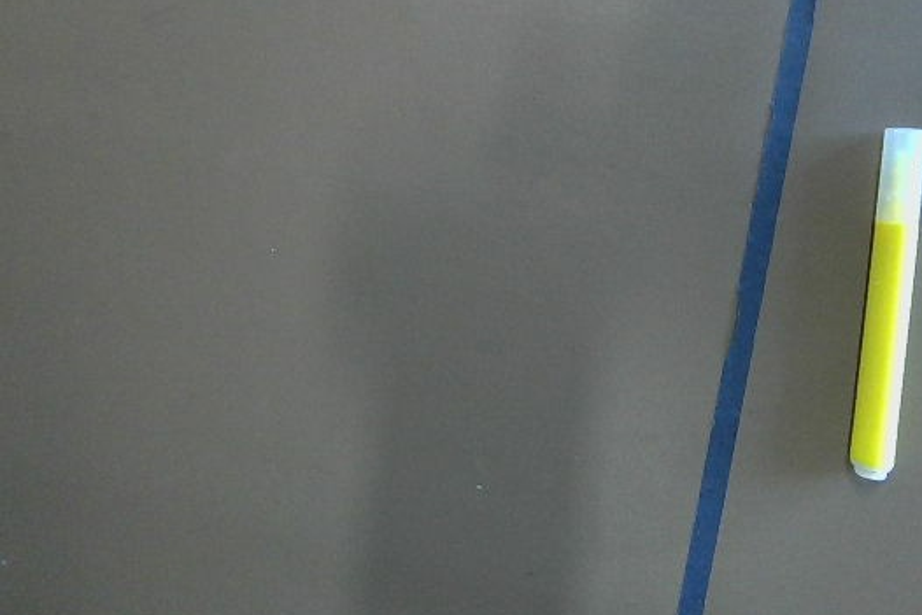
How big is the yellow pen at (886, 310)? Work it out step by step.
Real size: about 13.3 cm
Endpoints: (869, 479), (906, 129)
Apparent size = sqrt((906 - 869)^2 + (479 - 129)^2) = 352 px
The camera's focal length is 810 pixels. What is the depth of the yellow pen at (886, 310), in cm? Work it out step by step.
Distance from the camera = focal length * real size / apparent size = 810 * 13.3 / 352 = 30.6 cm
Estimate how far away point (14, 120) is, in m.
0.354
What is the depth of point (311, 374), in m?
0.341
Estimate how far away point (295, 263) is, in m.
0.341
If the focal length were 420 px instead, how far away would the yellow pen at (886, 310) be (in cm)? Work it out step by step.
Distance from the camera = focal length * real size / apparent size = 420 * 13.3 / 352 = 15.9 cm
